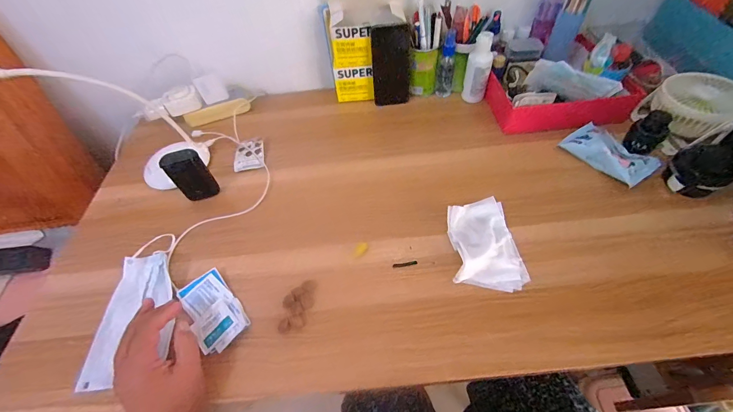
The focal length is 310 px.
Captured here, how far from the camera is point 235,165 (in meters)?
0.566

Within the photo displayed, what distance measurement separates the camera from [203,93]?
61.7cm

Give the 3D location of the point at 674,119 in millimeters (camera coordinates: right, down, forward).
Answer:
(474, -134, 479)

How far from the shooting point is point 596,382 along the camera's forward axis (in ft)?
2.288

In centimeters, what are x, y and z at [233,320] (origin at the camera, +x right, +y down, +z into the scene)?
(-16.7, 14.3, 38.9)

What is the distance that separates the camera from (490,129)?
1.939 feet

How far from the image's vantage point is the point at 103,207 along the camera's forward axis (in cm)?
52.8

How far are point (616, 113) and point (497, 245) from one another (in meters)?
0.356

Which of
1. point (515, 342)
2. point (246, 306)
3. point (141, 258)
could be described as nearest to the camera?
point (515, 342)

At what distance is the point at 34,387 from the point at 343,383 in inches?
14.61

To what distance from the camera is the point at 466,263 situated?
404mm

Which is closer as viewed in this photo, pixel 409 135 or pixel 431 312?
pixel 431 312

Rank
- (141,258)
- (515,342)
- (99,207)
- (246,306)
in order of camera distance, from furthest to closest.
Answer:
(99,207) → (141,258) → (246,306) → (515,342)

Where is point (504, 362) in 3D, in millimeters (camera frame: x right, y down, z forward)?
(158, 180, 357)

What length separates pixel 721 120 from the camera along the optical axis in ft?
1.475

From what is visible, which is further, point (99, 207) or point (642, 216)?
point (99, 207)

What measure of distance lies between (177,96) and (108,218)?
26.4 cm

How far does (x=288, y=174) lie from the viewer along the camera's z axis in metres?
0.543

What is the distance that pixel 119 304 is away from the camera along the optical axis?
409 millimetres

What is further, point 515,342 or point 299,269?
point 299,269

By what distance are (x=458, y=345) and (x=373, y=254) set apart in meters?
0.156

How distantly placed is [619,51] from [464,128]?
261mm

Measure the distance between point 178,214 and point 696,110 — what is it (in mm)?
811
